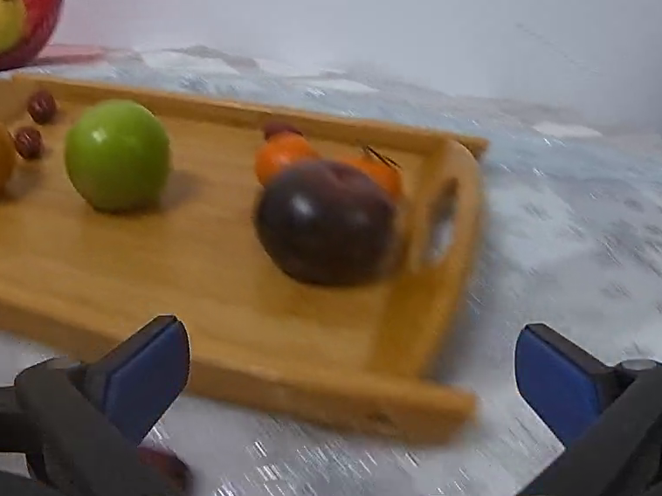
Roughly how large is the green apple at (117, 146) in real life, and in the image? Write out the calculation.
True size ~ 6.0 cm
Opposite edges: (117, 99), (117, 213)
Apparent size = 213 - 99 = 114 px
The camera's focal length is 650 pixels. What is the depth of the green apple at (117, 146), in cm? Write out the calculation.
Depth = focal length * true size / apparent size = 650 * 6.0 / 114 = 34.2 cm
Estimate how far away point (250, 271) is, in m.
0.300
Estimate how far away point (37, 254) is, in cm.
29.3
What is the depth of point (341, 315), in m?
0.276
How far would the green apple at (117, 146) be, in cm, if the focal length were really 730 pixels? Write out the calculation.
Depth = focal length * true size / apparent size = 730 * 6.0 / 114 = 38.4 cm
